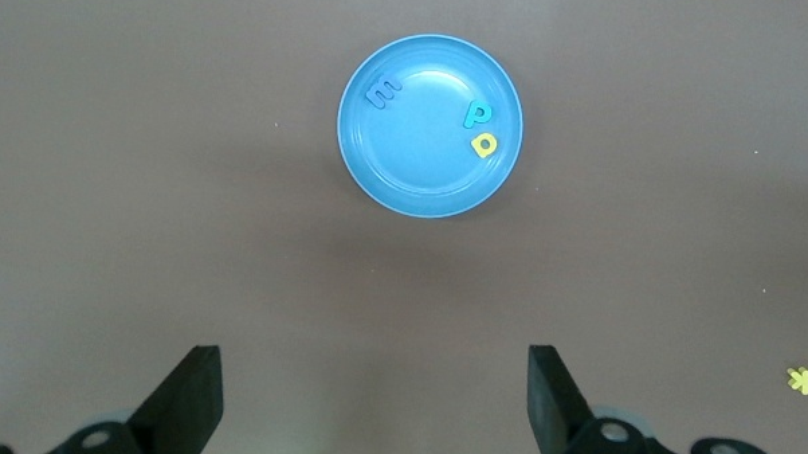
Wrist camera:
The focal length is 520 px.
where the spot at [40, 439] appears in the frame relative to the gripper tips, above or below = below
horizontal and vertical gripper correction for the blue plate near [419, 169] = right: 0.8 in / up: 0.6 in
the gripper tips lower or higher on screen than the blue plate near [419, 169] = lower
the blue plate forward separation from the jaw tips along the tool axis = 16.6 in
